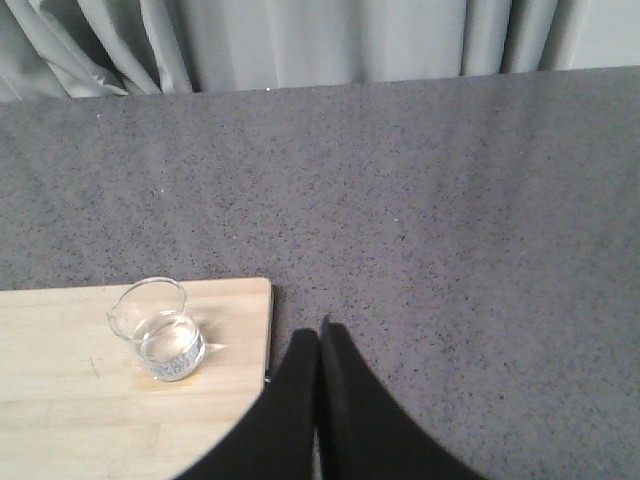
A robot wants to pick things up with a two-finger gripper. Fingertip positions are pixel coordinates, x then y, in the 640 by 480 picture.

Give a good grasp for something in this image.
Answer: [[111, 360], [208, 303]]

